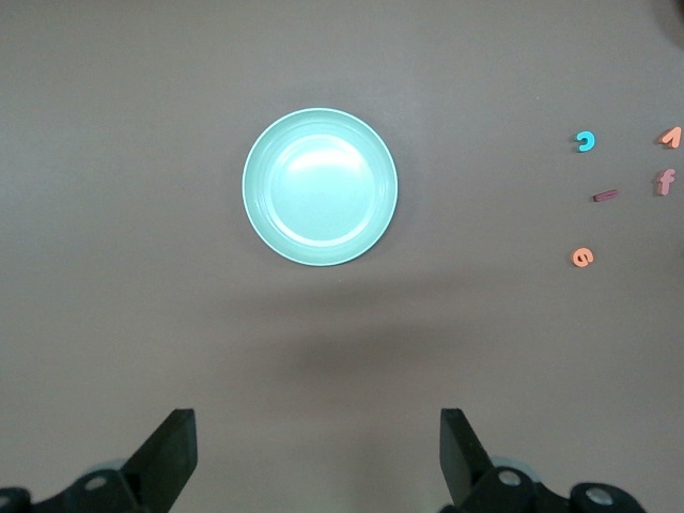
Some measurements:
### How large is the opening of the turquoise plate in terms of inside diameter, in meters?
0.184 metres

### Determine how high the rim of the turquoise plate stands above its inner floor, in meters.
0.019 metres

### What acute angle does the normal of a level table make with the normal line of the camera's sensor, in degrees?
8°

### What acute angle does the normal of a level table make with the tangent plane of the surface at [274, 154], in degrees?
70°

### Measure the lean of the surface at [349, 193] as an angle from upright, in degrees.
88°

